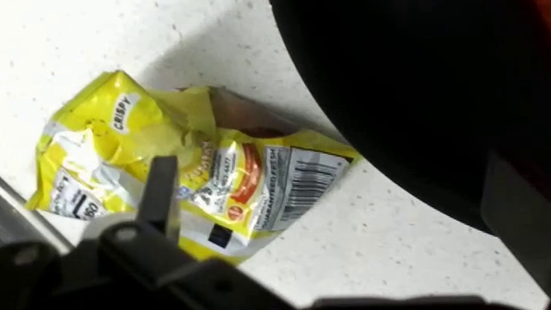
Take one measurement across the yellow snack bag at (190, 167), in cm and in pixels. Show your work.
Actual size ≈ 13.2 cm
Edges: (46, 125), (312, 204)
Size in pixels = √((312 − 46)² + (204 − 125)²) = 277 px
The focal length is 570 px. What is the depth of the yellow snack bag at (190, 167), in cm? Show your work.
Depth = focal length × actual size ÷ size in pixels = 570 × 13.2 ÷ 277 = 27.2 cm
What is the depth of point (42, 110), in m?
0.331
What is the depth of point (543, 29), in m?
0.236
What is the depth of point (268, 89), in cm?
29.0
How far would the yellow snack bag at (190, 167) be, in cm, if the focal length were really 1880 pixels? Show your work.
Depth = focal length × actual size ÷ size in pixels = 1880 × 13.2 ÷ 277 = 89.6 cm
